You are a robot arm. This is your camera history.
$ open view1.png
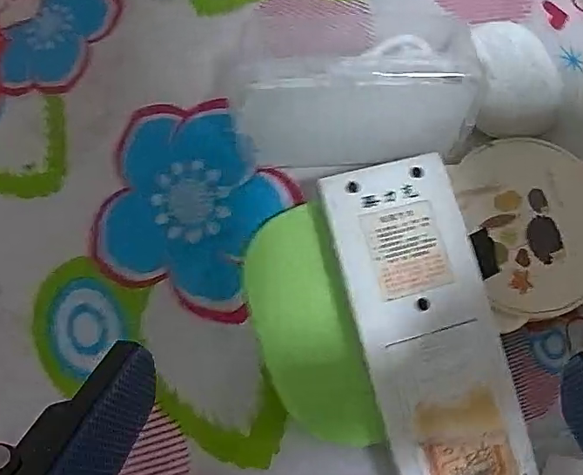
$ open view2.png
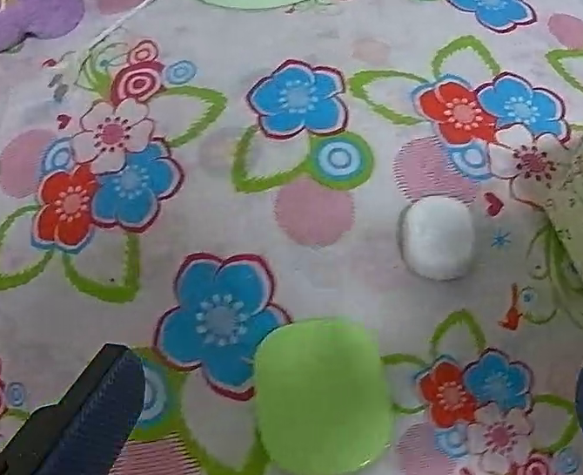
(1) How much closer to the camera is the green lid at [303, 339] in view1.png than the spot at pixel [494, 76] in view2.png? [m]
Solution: 0.212 meters
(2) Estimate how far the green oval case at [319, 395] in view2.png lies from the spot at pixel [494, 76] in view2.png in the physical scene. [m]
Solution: 0.288 meters
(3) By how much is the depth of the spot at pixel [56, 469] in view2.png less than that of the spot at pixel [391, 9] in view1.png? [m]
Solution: 0.150 meters
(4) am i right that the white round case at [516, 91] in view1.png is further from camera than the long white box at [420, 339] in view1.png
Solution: yes
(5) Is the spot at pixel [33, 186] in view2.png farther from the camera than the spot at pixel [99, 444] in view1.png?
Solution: yes
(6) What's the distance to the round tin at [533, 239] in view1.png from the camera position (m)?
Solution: 0.189 meters
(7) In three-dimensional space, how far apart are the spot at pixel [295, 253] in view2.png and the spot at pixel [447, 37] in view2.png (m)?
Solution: 0.240 meters
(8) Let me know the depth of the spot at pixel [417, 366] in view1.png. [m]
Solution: 0.162 meters
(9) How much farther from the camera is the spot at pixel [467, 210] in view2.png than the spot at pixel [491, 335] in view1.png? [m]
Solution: 0.165 meters
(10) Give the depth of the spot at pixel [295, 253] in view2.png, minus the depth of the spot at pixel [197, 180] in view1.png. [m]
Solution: 0.128 meters
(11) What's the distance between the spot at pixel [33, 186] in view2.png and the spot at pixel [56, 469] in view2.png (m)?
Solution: 0.353 meters
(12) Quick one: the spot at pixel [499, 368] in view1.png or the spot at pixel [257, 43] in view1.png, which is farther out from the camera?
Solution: the spot at pixel [257, 43] in view1.png
